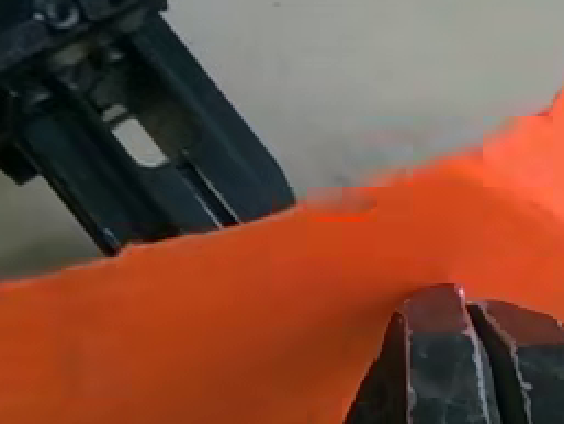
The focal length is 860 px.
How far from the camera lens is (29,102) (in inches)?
5.84

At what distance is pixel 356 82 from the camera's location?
213mm

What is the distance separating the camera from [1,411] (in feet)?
0.326

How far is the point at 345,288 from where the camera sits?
0.101m

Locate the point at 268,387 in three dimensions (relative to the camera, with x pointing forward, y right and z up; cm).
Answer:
(10.1, -0.1, -2.0)

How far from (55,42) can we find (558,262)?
0.081 m

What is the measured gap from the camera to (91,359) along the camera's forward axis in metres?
0.099

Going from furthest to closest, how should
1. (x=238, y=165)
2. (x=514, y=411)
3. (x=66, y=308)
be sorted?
(x=238, y=165)
(x=66, y=308)
(x=514, y=411)

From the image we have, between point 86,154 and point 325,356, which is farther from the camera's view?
point 86,154

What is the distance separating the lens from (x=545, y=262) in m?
0.105

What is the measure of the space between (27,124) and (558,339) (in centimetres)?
10.2

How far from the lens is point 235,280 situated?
0.100 meters

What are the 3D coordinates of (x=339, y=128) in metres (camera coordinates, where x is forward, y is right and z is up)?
(0.202, 0.014, 0.019)

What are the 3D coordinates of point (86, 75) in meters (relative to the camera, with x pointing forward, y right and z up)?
(0.150, -0.032, 0.023)

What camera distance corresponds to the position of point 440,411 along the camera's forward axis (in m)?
0.069

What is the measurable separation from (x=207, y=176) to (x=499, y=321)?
0.077 m

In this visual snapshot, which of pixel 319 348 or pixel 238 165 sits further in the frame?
pixel 238 165

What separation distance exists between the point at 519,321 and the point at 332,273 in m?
0.025

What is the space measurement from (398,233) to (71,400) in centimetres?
4.1

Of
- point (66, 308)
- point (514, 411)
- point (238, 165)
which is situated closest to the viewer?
point (514, 411)

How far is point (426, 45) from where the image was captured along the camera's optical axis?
223mm

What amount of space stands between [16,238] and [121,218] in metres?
0.038
